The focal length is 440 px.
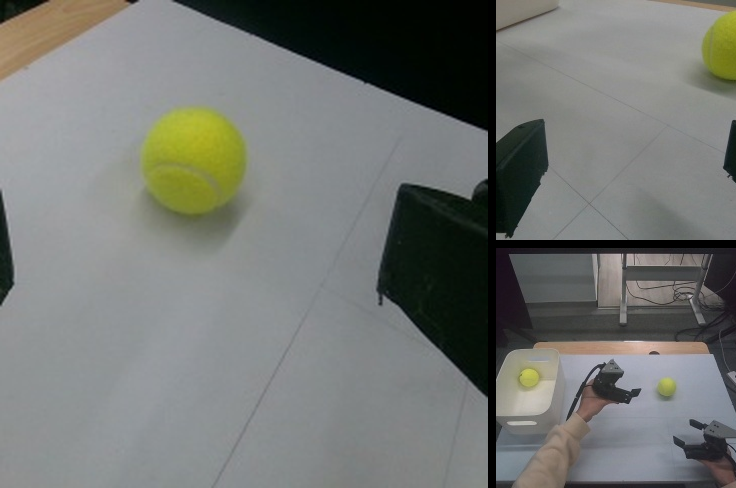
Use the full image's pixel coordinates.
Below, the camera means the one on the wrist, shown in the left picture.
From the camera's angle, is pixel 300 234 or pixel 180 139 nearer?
pixel 180 139

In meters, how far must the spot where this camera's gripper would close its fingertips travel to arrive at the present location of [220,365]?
0.147

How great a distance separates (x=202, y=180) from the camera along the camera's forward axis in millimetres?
256

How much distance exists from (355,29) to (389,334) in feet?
2.702

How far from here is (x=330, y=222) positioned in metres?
0.323

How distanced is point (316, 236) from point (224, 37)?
26.3cm

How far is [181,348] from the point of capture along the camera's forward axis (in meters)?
0.236

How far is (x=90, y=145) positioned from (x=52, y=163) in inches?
1.33

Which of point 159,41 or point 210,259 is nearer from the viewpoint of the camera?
point 210,259

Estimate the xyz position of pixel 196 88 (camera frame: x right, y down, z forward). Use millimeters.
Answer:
(-43, -138, 390)

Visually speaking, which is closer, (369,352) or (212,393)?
(212,393)

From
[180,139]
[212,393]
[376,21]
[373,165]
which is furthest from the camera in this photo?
[376,21]

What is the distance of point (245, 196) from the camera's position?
1.053 ft

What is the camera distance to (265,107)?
1.298ft

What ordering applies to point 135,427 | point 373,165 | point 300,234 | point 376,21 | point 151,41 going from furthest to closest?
1. point 376,21
2. point 151,41
3. point 373,165
4. point 300,234
5. point 135,427

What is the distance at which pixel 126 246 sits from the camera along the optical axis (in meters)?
0.268

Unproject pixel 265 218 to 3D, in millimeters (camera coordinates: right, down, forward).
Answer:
(13, -18, 312)

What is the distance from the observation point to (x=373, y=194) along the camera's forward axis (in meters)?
0.353

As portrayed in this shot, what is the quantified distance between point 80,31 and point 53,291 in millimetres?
340

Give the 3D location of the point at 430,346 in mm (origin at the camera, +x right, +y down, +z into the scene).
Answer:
(107, 60, 279)

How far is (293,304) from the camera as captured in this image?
27.4 cm

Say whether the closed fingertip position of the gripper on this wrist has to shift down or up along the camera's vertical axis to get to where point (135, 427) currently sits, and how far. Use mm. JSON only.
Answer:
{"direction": "down", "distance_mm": 93}

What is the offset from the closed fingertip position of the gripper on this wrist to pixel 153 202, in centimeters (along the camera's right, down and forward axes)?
(-4.8, -2.4, 18.9)

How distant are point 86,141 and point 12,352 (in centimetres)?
17.2

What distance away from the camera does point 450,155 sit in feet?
1.326

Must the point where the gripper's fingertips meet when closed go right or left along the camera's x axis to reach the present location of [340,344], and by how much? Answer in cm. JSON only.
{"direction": "right", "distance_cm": 6.7}

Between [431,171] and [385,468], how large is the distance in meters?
0.245
